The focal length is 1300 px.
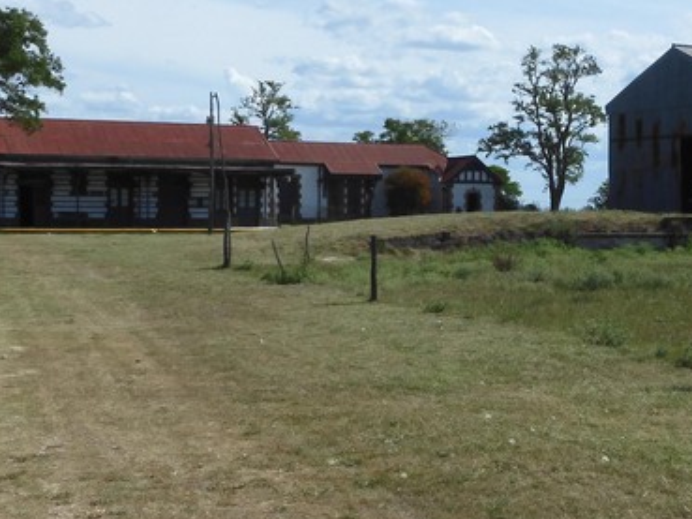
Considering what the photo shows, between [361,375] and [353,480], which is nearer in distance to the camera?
[353,480]

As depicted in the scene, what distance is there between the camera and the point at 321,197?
70.2 meters

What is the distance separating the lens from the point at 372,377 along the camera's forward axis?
43.4 ft

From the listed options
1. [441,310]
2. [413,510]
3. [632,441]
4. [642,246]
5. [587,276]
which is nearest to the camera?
[413,510]

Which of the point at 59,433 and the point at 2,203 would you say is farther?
the point at 2,203

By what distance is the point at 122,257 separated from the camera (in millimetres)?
33046

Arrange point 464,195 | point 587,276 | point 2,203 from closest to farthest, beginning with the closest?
point 587,276 < point 2,203 < point 464,195

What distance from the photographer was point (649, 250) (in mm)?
36199

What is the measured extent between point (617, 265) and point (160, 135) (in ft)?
113

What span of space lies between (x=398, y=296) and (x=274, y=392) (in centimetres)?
1031

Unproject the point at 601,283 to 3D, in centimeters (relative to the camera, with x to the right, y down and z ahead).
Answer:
(480, 46, 2414)

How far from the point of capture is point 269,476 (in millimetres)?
9013

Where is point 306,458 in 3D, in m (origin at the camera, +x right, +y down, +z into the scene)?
(-0.28, 1.45, 9.58)

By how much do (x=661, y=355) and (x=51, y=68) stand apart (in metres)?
47.5

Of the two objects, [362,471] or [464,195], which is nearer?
[362,471]

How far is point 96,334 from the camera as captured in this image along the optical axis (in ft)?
58.2

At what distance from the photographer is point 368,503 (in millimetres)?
8184

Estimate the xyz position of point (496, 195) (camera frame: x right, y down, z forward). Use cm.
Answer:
(889, -378, 7664)

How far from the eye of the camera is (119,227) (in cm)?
5565

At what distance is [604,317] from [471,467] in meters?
9.99

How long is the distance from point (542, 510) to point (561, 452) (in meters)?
1.62

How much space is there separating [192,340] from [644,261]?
1694 cm

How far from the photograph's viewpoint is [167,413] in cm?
1160
